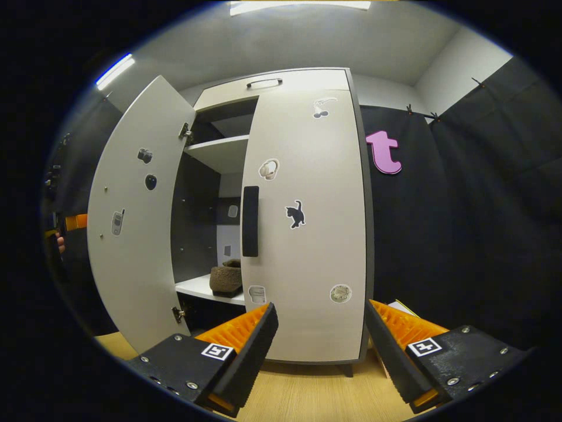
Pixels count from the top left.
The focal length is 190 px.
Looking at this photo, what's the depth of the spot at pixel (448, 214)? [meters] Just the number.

0.665

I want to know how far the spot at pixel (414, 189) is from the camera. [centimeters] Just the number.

76.0

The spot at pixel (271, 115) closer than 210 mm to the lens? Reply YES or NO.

NO

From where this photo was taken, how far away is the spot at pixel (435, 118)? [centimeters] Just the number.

77.4

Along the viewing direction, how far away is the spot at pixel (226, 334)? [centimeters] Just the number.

9.3

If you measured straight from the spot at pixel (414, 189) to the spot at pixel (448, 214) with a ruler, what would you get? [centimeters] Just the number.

24.5

